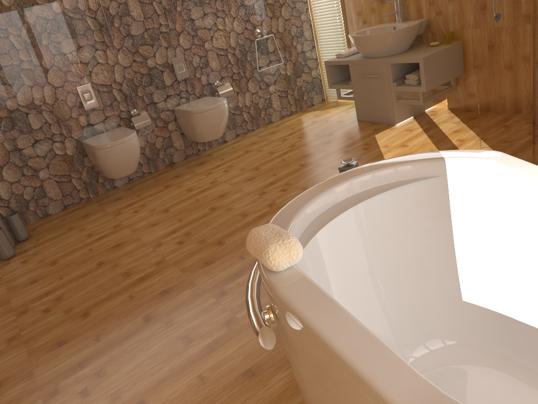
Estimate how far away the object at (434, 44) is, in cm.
386.3
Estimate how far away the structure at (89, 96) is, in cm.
390.6
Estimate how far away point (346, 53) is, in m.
4.390
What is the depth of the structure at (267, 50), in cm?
469.5
